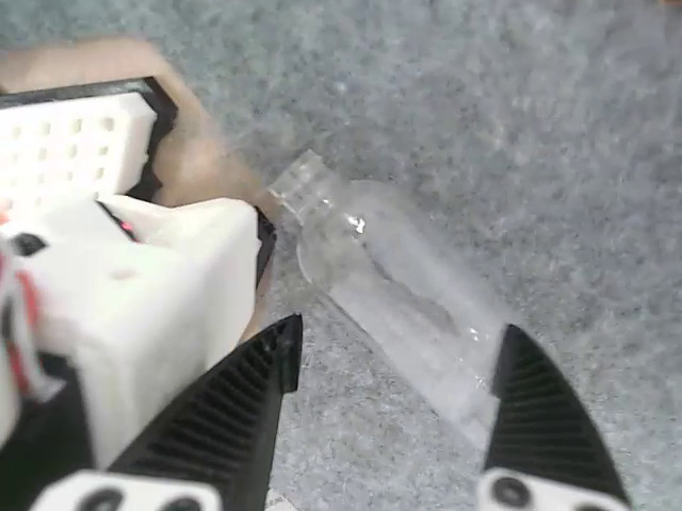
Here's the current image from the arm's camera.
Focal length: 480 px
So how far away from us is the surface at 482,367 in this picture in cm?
Around 19.2 cm
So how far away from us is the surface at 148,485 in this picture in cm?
Around 7.4 cm
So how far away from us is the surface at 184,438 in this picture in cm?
Around 8.9 cm
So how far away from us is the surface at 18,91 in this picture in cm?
Around 16.9 cm
